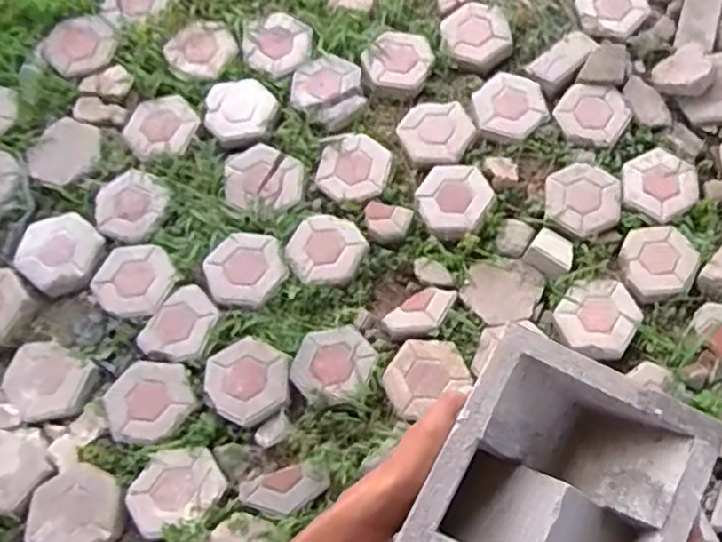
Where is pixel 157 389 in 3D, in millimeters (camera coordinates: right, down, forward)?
(-467, 292, 1656)

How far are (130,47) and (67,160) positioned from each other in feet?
1.271

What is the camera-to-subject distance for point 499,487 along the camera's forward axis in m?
0.507

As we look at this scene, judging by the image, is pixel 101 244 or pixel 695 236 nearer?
pixel 695 236

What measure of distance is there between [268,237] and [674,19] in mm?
1329

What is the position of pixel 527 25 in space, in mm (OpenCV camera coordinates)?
(500, -721, 1868)

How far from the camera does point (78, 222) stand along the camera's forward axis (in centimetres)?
188.4

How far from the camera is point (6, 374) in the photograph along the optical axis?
1.712 metres

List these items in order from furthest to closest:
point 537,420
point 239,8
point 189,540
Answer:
point 239,8 > point 189,540 > point 537,420

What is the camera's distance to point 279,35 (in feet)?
6.550

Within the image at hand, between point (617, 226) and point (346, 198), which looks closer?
point (617, 226)

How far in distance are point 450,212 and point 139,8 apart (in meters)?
1.149

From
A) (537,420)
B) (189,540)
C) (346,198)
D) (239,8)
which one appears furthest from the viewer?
(239,8)

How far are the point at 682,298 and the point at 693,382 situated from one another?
0.218 metres

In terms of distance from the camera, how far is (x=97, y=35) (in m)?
2.110

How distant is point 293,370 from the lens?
5.292 ft

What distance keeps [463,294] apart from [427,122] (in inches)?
20.00

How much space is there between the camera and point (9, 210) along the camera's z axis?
6.317 ft

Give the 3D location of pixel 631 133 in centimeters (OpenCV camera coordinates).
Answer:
(75.3, -38.4, 168.0)

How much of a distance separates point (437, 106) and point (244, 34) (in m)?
0.615

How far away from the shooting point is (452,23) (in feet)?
6.329

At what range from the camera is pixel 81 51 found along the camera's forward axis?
2096 mm

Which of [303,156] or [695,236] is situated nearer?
[695,236]
